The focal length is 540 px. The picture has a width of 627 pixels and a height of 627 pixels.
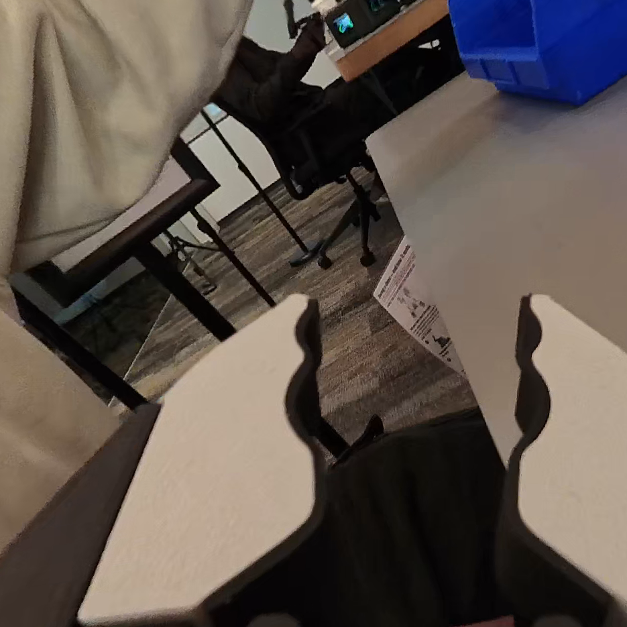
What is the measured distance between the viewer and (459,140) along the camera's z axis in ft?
1.67

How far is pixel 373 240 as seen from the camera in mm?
2691

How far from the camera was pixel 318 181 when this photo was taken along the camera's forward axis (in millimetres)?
2508

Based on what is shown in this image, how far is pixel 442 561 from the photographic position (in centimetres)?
34.5

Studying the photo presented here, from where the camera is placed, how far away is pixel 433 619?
320 mm

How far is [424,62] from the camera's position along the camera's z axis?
933 mm

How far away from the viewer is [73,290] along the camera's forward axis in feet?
1.93

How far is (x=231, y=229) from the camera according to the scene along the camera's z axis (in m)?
5.14

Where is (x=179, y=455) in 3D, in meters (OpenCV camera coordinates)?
(-0.019, 0.022, 0.086)

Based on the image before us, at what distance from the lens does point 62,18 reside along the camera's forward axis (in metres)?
0.39
